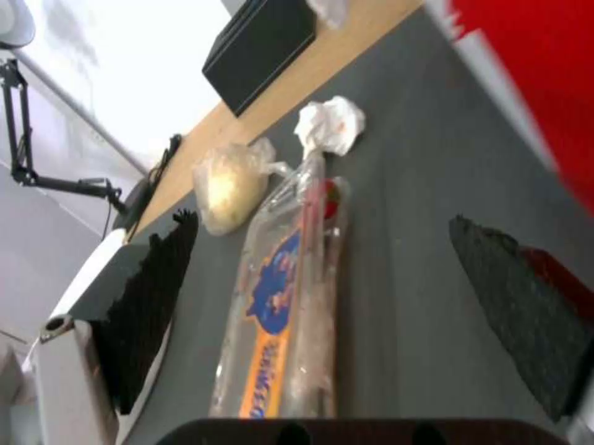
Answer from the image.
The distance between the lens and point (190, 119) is 33.2 inches.
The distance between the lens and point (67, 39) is 29.5 inches.
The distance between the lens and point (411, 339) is 7.3 inches.
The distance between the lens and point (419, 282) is 7.7 inches.
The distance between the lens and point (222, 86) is 22.7 inches.
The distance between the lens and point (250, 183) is 14.6 inches.
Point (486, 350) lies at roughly 6.0 inches from the camera.
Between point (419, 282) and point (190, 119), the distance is 31.2 inches.
